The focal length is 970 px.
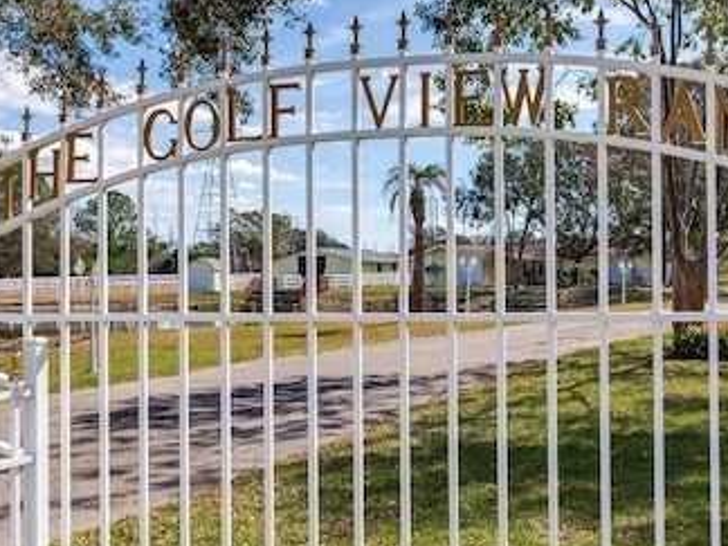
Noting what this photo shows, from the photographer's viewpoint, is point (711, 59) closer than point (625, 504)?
Yes

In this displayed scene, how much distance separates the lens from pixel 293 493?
8.04m

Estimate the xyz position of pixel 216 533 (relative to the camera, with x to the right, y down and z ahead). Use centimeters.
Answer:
(-103, 183, 691)

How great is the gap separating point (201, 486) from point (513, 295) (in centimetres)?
1817

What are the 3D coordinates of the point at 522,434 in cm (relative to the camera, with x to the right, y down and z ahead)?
(163, 166, 990)

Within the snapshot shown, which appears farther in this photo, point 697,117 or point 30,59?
point 30,59

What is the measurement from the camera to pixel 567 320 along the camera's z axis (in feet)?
12.1

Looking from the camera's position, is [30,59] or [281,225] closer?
[30,59]

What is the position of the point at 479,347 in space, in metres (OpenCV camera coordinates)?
(2.46, 1.57, 20.41)

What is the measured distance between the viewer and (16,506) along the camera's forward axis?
4.24 m

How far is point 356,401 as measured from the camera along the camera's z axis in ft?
13.3

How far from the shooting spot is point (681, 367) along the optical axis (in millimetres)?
13411

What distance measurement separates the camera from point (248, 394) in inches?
544

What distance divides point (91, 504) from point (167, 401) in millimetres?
5376

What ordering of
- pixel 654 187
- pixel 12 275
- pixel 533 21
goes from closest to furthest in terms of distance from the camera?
1. pixel 654 187
2. pixel 533 21
3. pixel 12 275

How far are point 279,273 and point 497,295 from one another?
71.6 ft

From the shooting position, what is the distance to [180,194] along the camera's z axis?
4.19 m

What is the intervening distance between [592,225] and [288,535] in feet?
62.1

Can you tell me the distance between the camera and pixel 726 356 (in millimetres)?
13789

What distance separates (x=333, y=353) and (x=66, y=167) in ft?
48.8

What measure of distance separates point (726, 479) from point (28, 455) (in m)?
5.61

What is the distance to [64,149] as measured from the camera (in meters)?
4.44

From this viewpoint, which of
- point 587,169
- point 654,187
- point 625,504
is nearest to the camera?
point 654,187
